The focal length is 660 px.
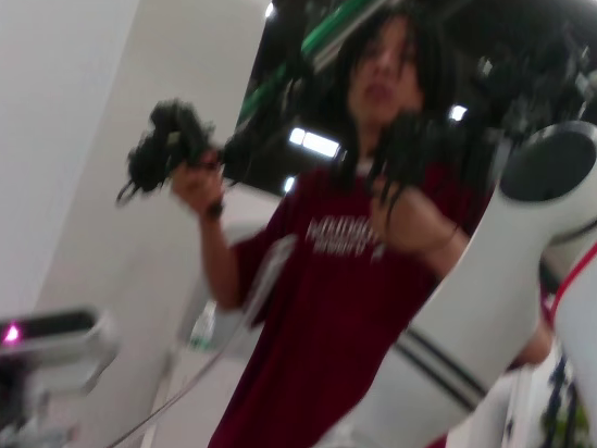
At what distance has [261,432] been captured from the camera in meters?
1.032

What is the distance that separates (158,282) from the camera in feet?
6.222

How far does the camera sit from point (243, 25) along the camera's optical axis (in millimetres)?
2065

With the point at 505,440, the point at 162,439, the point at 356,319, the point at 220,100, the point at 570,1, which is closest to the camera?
the point at 356,319

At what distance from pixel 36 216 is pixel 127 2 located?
29.2 cm

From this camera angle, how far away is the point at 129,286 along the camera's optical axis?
185.4cm

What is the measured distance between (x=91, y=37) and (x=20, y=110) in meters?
0.126

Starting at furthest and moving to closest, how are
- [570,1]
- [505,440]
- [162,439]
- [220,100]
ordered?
[570,1] > [505,440] > [220,100] > [162,439]

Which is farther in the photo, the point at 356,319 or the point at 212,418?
the point at 212,418

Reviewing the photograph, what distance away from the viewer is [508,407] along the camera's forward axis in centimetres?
362.0

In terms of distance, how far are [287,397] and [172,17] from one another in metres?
1.327

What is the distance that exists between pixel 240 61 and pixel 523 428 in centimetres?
252.9

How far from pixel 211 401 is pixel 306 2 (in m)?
4.927

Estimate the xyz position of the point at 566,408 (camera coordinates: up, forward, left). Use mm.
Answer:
(-963, 3545, -1394)

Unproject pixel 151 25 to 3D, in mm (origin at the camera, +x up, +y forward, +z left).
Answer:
(581, 1927, 429)

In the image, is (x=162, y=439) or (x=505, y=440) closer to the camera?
(x=162, y=439)

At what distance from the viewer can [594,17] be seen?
14.144 feet

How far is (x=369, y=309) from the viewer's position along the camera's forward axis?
1.020 meters

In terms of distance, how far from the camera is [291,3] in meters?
5.978

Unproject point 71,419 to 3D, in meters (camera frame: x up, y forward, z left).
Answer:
(-0.512, 1.737, 0.595)

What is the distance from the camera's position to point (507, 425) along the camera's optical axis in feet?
11.531

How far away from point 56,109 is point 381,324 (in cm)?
55.3

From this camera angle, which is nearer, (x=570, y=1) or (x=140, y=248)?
(x=140, y=248)
